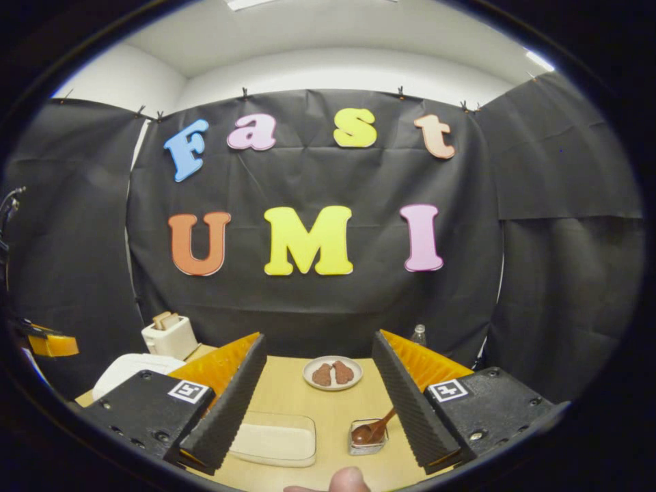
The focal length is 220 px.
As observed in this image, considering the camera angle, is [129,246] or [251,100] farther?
[251,100]

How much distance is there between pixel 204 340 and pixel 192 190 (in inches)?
30.68

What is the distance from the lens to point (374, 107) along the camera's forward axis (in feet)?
2.92

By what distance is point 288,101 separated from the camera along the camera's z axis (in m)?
0.86

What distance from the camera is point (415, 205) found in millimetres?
861

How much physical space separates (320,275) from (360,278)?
0.16 m

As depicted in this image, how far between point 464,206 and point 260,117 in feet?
3.53

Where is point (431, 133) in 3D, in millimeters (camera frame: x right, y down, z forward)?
(532, -646, 883)

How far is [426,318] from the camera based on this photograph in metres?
0.84

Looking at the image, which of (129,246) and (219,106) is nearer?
(129,246)

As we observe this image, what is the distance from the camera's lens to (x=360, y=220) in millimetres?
868

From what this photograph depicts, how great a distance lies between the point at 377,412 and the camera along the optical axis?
42.3 centimetres

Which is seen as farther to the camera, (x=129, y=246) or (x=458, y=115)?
(x=458, y=115)

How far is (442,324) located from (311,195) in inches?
33.85

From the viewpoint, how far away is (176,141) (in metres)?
0.77

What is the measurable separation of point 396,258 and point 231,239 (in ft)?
2.23

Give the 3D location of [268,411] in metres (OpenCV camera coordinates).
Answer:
(-0.160, 0.524, 0.427)

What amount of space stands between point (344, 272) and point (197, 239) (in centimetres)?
63.9

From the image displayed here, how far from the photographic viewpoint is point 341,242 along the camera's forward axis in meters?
0.86

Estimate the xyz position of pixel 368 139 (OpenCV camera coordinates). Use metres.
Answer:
(0.191, -0.550, 0.884)

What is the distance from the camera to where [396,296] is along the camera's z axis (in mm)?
840
